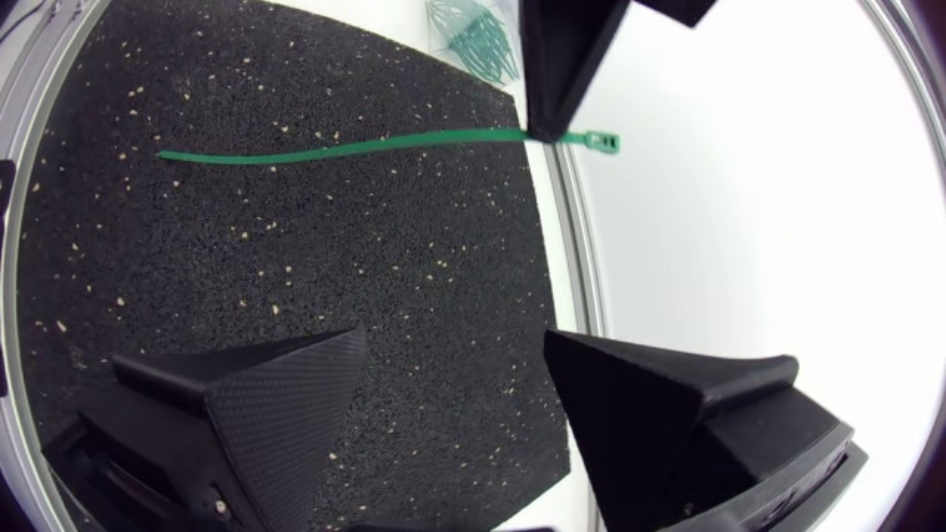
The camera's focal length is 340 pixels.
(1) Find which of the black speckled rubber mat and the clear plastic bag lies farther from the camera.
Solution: clear plastic bag
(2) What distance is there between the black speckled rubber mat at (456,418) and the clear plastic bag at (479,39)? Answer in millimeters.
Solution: 463
